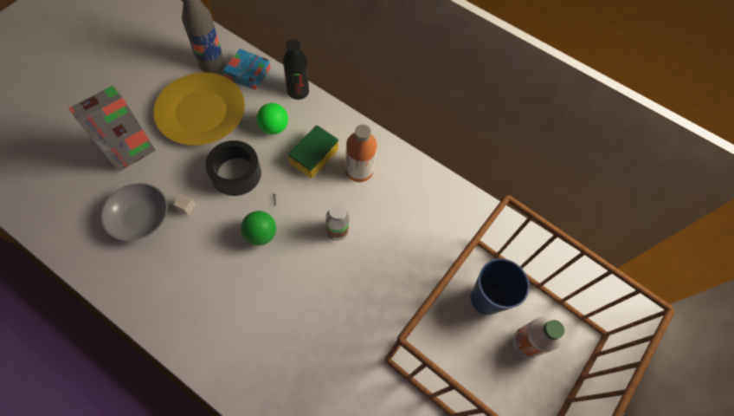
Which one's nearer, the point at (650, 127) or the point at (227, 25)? The point at (650, 127).
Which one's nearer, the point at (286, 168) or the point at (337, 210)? The point at (337, 210).
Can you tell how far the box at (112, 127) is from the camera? 894 mm.
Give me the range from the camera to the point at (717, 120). 1981 mm.
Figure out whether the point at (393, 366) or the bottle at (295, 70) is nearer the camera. The point at (393, 366).
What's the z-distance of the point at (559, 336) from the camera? 775 mm.
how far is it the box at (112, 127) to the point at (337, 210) 443 mm.
